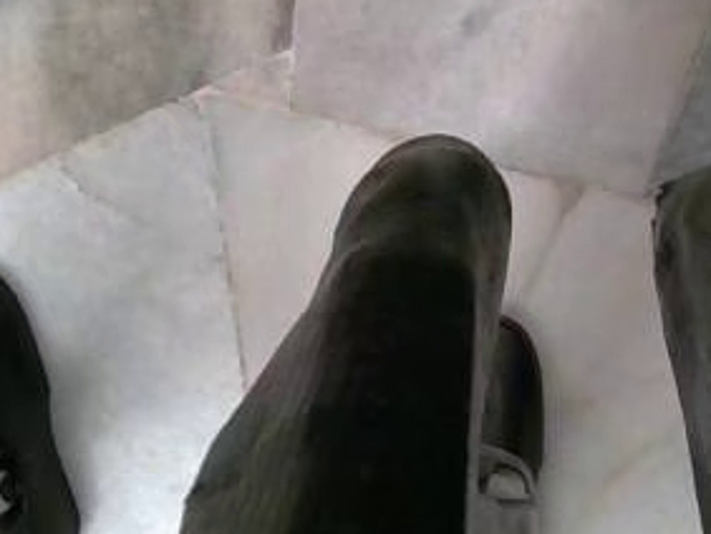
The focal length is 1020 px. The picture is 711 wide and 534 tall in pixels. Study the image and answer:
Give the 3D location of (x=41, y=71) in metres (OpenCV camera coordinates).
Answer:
(-0.195, -0.124, 0.666)

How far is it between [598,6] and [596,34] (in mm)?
18

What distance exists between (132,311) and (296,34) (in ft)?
0.668

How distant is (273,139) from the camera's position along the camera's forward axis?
0.652 m

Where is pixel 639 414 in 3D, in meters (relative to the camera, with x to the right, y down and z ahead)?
(0.179, 0.094, 0.635)

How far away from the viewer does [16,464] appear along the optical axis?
0.657 meters

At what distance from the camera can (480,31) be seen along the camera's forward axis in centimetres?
62.5

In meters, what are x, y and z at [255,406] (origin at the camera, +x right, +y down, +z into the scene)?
(-0.007, 0.010, 0.076)

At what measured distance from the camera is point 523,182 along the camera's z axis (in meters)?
0.631

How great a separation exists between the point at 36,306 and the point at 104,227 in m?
0.066

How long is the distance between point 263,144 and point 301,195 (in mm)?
40

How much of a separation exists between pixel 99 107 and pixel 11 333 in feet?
0.490

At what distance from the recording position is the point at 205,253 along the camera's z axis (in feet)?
2.191

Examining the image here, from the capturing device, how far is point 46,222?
2.231 ft

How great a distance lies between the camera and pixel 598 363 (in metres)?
0.636

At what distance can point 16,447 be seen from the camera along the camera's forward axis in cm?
65.9

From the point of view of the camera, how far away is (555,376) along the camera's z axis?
642 mm
